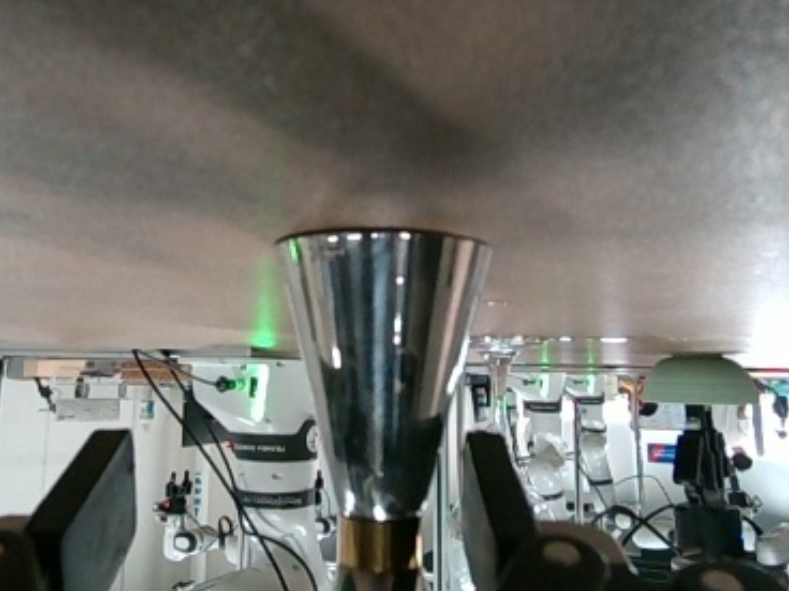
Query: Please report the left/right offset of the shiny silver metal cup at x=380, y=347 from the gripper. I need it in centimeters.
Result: 1.6 centimeters right.
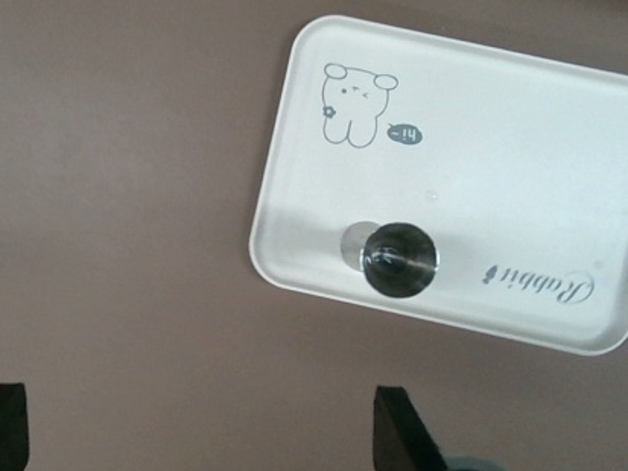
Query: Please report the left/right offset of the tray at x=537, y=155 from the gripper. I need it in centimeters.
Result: 25.2 centimeters right.
